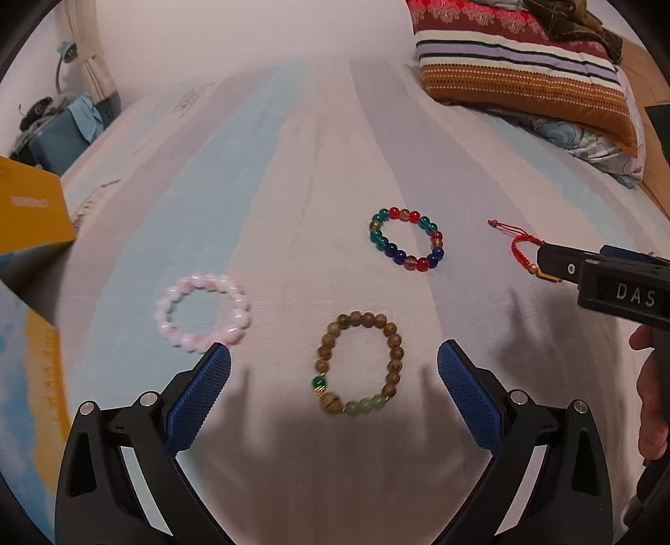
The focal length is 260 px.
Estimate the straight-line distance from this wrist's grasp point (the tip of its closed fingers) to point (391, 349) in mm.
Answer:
40

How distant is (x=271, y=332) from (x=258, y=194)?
0.527 feet

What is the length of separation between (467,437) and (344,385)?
0.265ft

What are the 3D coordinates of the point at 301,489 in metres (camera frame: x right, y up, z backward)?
(-0.016, -0.112, -0.100)

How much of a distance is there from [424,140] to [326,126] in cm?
16.1

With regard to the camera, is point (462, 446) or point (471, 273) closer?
point (462, 446)

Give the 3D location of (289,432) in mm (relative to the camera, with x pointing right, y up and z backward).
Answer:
(-24, -85, -120)

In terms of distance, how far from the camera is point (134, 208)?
0.877 feet

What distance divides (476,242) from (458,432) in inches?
6.13

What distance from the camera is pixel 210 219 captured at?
0.763 ft

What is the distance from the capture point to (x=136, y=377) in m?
0.134

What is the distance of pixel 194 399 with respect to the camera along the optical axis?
2.87 inches

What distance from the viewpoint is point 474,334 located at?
0.495 feet

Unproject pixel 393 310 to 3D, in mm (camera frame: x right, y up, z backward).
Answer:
(40, -23, -165)

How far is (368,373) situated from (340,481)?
6.5 cm

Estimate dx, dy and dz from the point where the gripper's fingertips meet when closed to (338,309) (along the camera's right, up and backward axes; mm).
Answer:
(3, 13, -35)

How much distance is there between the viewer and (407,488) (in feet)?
0.321

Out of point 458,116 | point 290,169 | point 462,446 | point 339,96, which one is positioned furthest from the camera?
point 339,96

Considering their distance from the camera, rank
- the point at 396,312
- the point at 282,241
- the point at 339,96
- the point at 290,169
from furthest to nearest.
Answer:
the point at 339,96, the point at 290,169, the point at 282,241, the point at 396,312

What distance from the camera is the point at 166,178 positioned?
12.22 inches

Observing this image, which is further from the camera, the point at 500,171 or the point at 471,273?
the point at 500,171

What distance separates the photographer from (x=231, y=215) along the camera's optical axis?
0.768 feet

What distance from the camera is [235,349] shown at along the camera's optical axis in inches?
5.89

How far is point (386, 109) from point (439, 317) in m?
0.462

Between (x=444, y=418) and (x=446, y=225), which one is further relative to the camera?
(x=446, y=225)

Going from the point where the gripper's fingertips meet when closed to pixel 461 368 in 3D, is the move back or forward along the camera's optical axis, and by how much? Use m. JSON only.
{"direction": "back", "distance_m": 0.044}

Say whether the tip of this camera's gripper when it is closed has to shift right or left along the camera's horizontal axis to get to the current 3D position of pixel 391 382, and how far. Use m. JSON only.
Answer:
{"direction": "right", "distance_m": 0.033}
